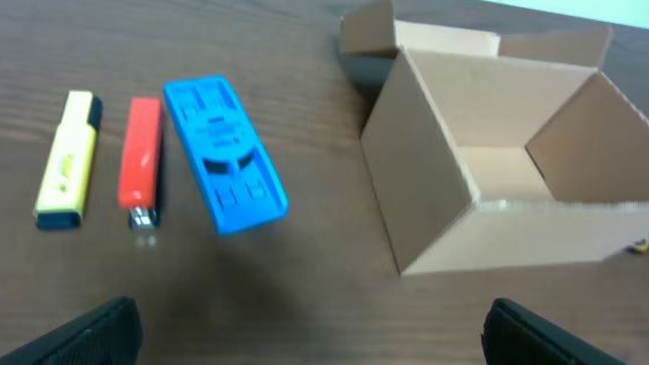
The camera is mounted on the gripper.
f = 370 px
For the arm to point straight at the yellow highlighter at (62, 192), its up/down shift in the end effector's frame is 0.036 m down.
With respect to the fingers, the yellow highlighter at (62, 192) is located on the left.
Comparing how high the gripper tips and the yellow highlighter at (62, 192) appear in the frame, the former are lower.
